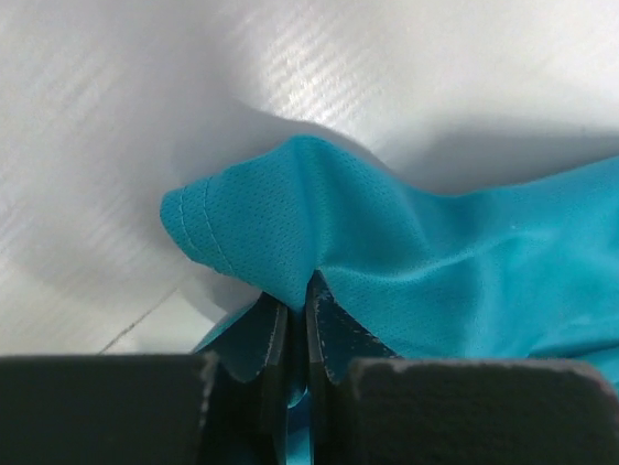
Check whether the surface at (x=301, y=17) lies at a greater depth than the surface at (x=447, y=288). (yes/no)
No

how far is the surface at (x=560, y=460) from the surface at (x=18, y=139) in real life
(in cm)
12.1 centimetres

dist the surface at (x=67, y=181) to the surface at (x=85, y=215) in cm?
1.1 centimetres

